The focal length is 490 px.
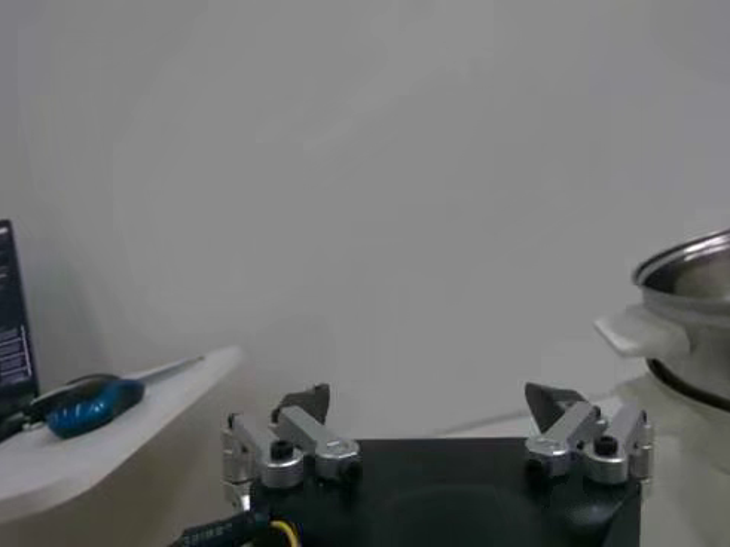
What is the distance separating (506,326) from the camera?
668 mm

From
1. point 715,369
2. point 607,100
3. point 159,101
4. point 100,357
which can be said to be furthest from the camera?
point 100,357

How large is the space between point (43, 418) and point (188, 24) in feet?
1.731

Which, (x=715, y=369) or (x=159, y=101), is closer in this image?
(x=715, y=369)

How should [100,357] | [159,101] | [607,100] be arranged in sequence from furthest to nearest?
[100,357], [159,101], [607,100]

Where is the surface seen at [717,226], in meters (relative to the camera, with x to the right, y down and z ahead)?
(0.461, -0.061, 0.601)

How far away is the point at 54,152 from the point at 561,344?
782 mm

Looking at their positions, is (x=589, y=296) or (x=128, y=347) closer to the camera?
(x=589, y=296)

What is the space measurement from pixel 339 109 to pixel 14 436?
523mm

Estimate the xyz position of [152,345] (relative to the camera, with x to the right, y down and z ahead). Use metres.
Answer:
(-0.318, 0.108, 0.757)

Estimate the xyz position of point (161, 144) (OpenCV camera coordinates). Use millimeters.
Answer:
(-289, -183, 719)

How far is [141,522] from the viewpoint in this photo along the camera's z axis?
2.617 feet

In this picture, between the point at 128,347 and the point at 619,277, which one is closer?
the point at 619,277

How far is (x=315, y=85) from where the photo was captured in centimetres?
67.2

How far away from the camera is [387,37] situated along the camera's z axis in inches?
25.52

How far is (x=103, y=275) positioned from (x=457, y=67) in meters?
0.592

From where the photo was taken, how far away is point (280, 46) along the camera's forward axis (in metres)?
0.674

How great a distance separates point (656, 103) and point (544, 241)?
224 millimetres

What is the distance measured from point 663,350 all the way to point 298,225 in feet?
1.645

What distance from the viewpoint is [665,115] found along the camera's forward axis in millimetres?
597

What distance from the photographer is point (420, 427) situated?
0.710m

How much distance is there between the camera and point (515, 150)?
2.088 ft

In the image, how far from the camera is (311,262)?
2.303 ft
